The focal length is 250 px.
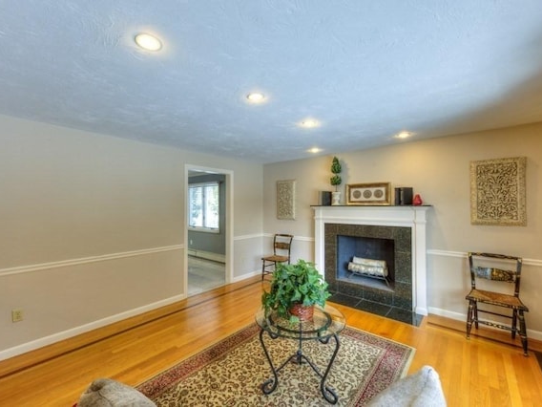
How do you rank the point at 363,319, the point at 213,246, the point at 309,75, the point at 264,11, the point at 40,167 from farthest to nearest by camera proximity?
the point at 213,246 > the point at 363,319 > the point at 40,167 > the point at 309,75 > the point at 264,11

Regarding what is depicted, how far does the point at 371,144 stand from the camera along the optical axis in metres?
3.77

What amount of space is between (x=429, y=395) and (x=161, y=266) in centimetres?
350

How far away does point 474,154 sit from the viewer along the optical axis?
10.5 feet

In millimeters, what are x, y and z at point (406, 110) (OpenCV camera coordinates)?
(1266, -869, 2417)

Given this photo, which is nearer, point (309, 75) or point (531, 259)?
point (309, 75)

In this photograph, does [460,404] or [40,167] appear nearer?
[460,404]

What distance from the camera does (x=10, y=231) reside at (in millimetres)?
2417

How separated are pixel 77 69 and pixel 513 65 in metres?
2.80

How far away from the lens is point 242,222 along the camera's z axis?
5.01 meters

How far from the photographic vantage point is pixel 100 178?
9.98 ft

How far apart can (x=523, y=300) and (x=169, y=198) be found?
14.9ft

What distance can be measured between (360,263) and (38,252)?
13.7 ft

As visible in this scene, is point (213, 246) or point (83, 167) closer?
point (83, 167)

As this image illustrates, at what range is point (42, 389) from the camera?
1.99 m

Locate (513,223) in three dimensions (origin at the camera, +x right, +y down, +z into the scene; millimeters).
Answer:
(2741, 221, 2960)

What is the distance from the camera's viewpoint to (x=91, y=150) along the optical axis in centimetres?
296

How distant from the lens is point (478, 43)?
143 centimetres

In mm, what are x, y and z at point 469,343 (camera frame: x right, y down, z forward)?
(2088, 1478, 2755)

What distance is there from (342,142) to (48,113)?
336 centimetres

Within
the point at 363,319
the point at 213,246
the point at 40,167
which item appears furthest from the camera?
the point at 213,246

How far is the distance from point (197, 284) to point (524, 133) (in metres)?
5.08

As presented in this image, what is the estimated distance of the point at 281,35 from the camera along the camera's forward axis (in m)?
1.33
